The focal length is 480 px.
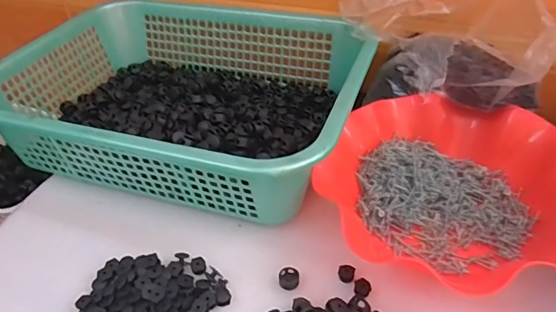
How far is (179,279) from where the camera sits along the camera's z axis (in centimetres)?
40.0

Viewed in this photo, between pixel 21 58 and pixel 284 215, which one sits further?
pixel 21 58

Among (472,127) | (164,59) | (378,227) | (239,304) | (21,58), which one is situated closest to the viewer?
(239,304)

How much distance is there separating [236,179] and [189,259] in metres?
0.083

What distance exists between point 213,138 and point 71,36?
0.264 metres

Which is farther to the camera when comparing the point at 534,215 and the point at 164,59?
the point at 164,59

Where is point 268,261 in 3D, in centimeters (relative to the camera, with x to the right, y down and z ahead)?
(-0.8, 9.3, 42.2)

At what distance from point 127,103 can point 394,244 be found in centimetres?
36.8

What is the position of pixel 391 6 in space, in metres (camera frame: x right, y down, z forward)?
(0.122, -0.160, 0.512)

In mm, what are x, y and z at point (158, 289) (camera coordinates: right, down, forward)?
(-99, 110, 392)

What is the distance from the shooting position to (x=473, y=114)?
47.9 cm

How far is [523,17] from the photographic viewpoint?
47.9 cm

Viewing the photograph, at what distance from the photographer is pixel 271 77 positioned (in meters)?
0.632

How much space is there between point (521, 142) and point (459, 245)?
0.120 m

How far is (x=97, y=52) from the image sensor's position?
64.6cm

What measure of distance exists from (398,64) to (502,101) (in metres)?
0.111

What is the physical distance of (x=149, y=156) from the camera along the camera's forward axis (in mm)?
420

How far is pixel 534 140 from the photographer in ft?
1.446

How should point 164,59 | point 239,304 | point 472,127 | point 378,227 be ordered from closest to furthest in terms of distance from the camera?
1. point 239,304
2. point 378,227
3. point 472,127
4. point 164,59

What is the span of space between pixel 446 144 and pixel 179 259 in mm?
286

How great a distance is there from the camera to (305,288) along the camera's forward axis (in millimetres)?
396

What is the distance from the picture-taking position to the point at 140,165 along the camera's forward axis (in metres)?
0.435

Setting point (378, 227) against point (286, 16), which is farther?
point (286, 16)
